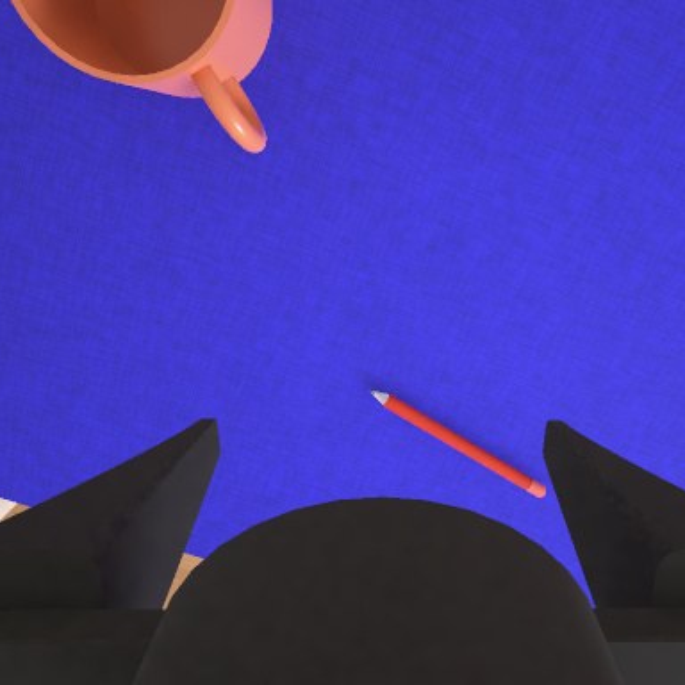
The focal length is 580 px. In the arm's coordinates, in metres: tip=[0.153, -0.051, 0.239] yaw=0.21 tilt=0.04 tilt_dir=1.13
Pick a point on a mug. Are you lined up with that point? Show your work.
Mug: at (163, 45)
Spot straight below the gripper: (375, 263)
Offset right in the image ~ -0.107 m
Offset up in the image ~ 0.112 m
Image right, in the arm's axes = (cos(yaw), sin(yaw)) = (cos(0.21), sin(0.21)) = (0.978, 0.208)
Image up, in the arm's axes = (-sin(yaw), cos(yaw)) = (-0.208, 0.978)
Move = offset right * image right + offset up * image up = -0.107 * (0.978, 0.208) + 0.112 * (-0.208, 0.978) = (-0.128, 0.087) m
Target = tip + move = (0.153, -0.051) + (-0.128, 0.087) = (0.025, 0.036) m
Length of the move = sqrt((-0.128)**2 + 0.087**2) = 0.155 m
Lined up (within 0.02 m)? 0.155 >= 0.02, so no
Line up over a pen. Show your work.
Pen: at (459, 443)
Spot straight below the gripper: (375, 263)
Offset right in the image ~ 0.053 m
Offset up in the image ~ -0.112 m
Image right, in the arm's axes = (cos(yaw), sin(yaw)) = (cos(0.21), sin(0.21)) = (0.978, 0.208)
Image up, in the arm's axes = (-sin(yaw), cos(yaw)) = (-0.208, 0.978)
Move = offset right * image right + offset up * image up = 0.053 * (0.978, 0.208) + (-0.112) * (-0.208, 0.978) = (0.075, -0.099) m
Target = tip + move = (0.153, -0.051) + (0.075, -0.099) = (0.228, -0.150) m
Length of the move = sqrt(0.075**2 + (-0.099)**2) = 0.124 m
Lined up already (within 0.02 m)? 0.124 >= 0.02, so no
